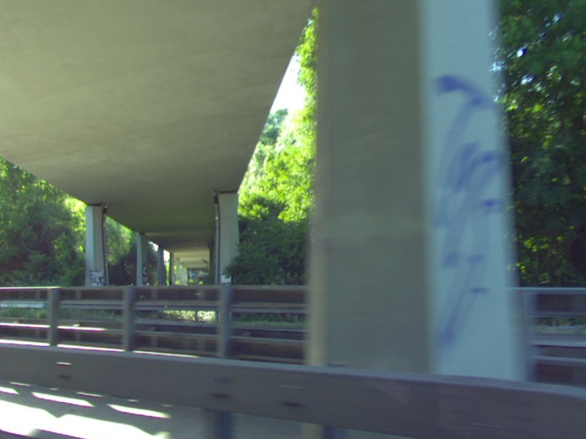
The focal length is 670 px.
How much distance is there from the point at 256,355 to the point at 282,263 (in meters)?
22.8

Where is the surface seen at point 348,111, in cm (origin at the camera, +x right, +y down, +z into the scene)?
(27, -55, 368)

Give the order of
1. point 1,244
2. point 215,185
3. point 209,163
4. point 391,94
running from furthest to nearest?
point 1,244, point 215,185, point 209,163, point 391,94

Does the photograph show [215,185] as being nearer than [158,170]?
No

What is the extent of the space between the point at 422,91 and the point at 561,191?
20.0 m

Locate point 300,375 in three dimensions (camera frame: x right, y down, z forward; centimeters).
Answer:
(7, 197, 872)

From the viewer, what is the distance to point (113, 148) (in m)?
20.3

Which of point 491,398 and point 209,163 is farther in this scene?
point 209,163

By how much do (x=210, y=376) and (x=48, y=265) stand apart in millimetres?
35461

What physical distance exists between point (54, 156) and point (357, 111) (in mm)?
18915

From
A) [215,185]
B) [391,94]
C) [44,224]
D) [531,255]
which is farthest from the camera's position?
[44,224]

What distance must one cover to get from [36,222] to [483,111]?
133 ft

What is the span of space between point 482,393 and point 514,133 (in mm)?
18126

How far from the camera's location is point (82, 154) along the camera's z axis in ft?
68.3

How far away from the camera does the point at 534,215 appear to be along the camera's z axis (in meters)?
25.0

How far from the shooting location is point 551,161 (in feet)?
70.1

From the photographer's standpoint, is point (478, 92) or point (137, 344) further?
point (137, 344)

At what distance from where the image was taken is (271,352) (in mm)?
6197

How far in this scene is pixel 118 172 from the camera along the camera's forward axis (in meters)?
24.8

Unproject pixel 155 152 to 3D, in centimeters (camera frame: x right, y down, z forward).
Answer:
(-439, -207, 2121)

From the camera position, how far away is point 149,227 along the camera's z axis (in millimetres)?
54198

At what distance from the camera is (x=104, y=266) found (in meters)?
34.5

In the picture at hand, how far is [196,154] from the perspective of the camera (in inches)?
861
